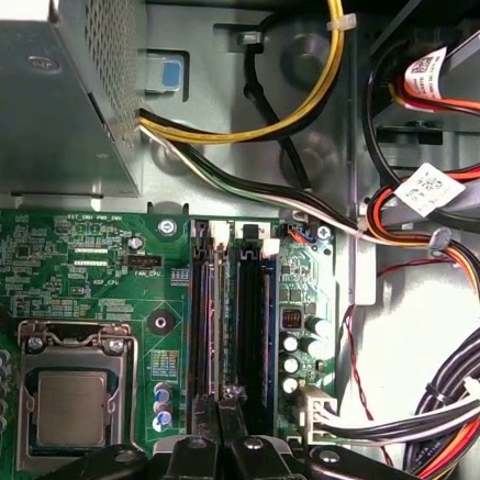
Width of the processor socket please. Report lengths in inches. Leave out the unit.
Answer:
1.2
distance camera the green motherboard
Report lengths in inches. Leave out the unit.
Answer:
7.8
